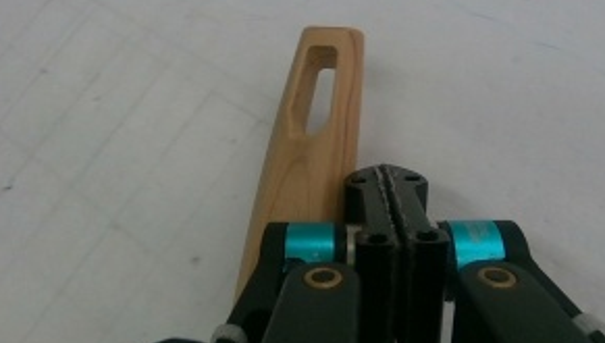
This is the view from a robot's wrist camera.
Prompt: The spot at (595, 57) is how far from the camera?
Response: ~11.7 cm

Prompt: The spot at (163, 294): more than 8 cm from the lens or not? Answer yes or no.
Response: Yes

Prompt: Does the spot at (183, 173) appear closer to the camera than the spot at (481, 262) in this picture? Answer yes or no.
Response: No

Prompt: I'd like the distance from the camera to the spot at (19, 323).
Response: ~13.1 cm

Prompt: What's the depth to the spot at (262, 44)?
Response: ~14.2 cm

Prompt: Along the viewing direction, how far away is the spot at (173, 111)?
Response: ~14.1 cm

